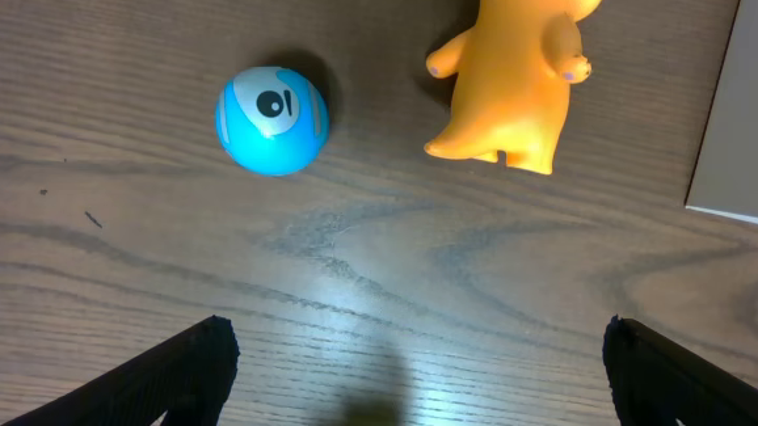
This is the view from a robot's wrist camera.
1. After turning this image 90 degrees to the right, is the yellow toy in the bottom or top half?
bottom
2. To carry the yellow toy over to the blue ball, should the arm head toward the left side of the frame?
yes
